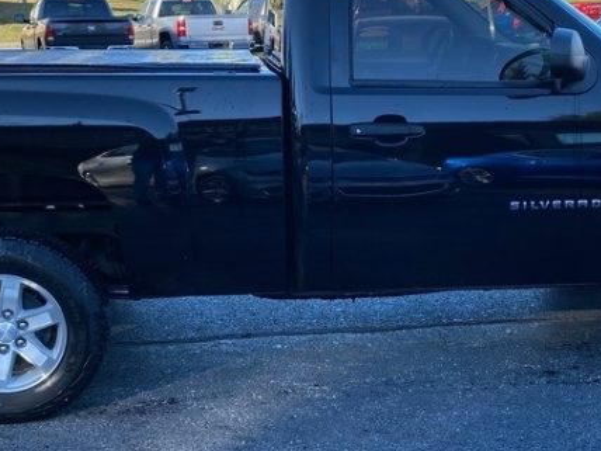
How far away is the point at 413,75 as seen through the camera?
13.8 ft

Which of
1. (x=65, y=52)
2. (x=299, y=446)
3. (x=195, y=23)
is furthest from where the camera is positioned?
(x=195, y=23)

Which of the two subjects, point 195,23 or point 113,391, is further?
point 195,23

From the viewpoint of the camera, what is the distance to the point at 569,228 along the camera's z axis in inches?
169

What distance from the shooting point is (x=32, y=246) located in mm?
4085

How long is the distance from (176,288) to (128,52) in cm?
130

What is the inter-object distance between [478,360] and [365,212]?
113 centimetres

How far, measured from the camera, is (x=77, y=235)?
4289 millimetres

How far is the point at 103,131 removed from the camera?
397cm

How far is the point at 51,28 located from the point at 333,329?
17.2 metres

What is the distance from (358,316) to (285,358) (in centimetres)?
75

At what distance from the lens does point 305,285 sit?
4.34 meters

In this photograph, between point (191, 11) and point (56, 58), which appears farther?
point (191, 11)

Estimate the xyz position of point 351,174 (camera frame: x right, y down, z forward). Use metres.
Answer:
(0.22, -0.22, 4.11)

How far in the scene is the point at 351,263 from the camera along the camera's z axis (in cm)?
428

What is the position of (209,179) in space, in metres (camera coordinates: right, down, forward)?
(-0.38, -0.20, 4.07)

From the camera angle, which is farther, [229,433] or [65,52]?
[65,52]

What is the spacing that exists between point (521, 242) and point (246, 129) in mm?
1335

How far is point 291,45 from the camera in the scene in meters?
4.14

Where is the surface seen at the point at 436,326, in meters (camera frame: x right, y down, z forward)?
(0.75, 0.56, 5.30)

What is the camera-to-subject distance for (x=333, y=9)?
413 centimetres

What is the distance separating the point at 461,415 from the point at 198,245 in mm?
1357

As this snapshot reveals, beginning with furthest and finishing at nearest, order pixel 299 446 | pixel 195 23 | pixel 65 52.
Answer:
pixel 195 23 > pixel 65 52 > pixel 299 446
